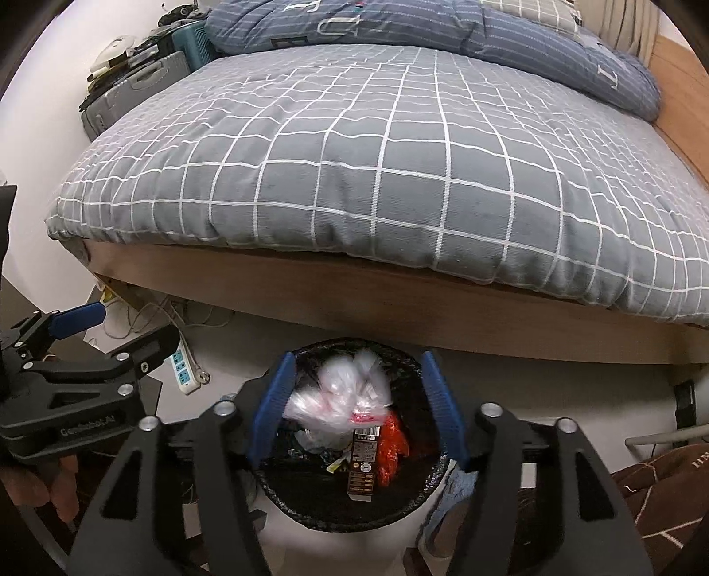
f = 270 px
Input: Give the pixel coordinates of the bin.
Output: (345, 510)
Input: Pick the nearer of the plastic bag at (340, 394) and point (302, 219).
Output: Point (302, 219)
